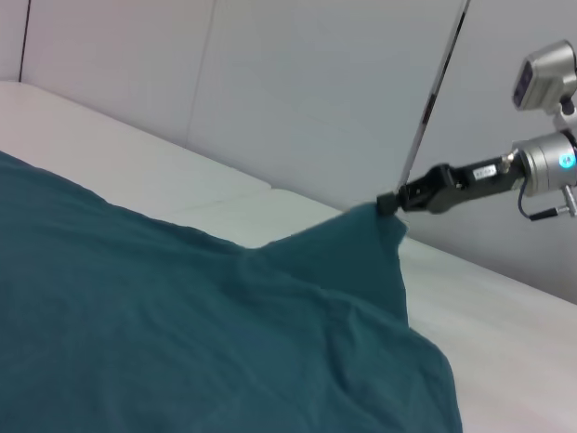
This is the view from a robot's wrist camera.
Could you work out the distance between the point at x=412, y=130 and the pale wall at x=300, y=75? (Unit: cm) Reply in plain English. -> They're about 19.3 centimeters apart.
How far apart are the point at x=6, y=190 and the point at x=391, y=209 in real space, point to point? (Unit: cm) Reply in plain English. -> My estimate is 38.7 centimeters.
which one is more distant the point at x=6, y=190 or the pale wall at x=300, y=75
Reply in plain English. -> The pale wall at x=300, y=75 is the farther one.
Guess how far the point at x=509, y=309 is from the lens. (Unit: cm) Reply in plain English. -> Approximately 66.2 centimeters.
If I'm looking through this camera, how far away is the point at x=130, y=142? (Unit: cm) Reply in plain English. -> Somewhere near 91.0 centimeters.
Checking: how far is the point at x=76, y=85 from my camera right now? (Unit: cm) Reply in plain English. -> Estimated at 106.4 centimeters.
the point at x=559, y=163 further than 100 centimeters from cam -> No.
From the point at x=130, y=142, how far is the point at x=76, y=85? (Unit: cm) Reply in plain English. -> approx 24.5 centimeters
